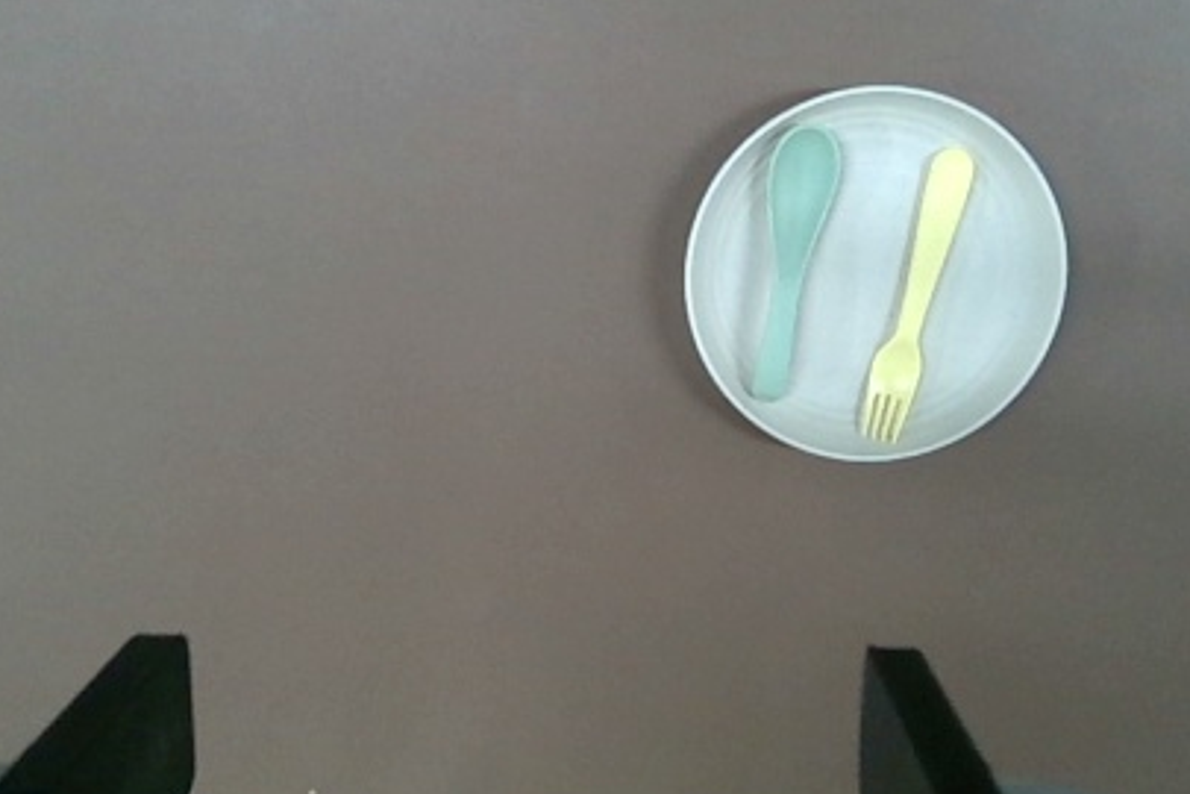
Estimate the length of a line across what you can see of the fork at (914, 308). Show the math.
Actual size: about 16.3 cm
Opposite edges: (876, 440), (960, 149)
Size in the image = sqrt((960 - 876)^2 + (440 - 149)^2) = 303 px
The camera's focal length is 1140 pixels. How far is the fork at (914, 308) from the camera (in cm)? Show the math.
Depth = focal length * actual size / size in the image = 1140 * 16.3 / 303 = 61.3 cm
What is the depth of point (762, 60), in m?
0.601
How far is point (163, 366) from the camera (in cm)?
63.6
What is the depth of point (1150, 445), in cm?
63.3
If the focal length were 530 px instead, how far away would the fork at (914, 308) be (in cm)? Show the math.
Depth = focal length * actual size / size in the image = 530 * 16.3 / 303 = 28.5 cm
